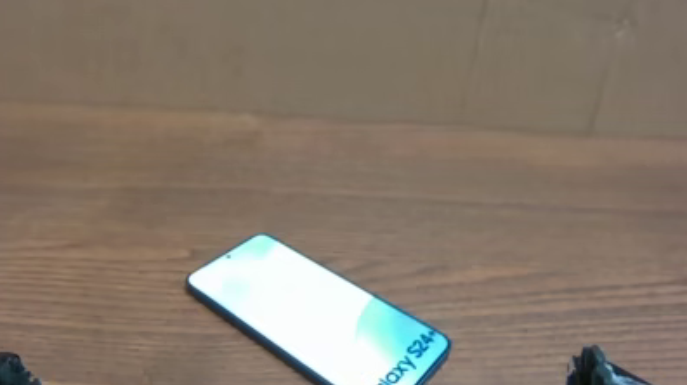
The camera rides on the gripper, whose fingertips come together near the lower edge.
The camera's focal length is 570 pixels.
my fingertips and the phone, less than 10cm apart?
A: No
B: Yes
A
